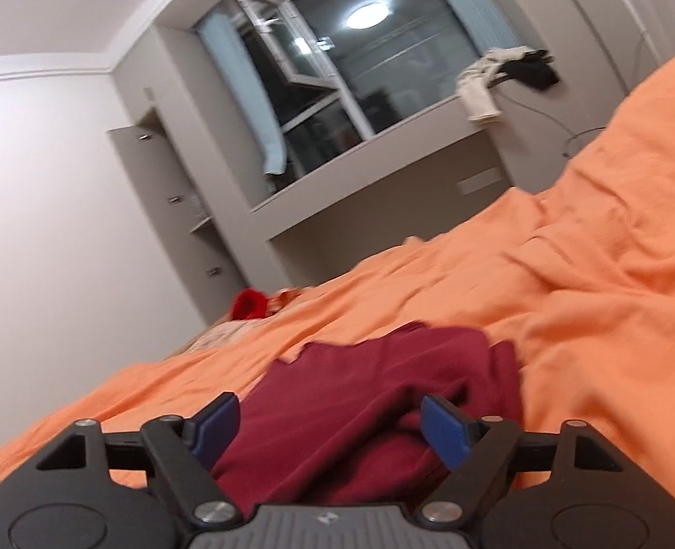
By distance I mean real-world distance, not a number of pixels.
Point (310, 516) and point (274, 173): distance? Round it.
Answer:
8 feet
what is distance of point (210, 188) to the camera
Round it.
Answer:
8 feet
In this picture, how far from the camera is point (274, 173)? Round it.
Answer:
7 feet
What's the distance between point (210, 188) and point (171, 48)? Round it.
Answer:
4 feet
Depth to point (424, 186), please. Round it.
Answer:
8 feet
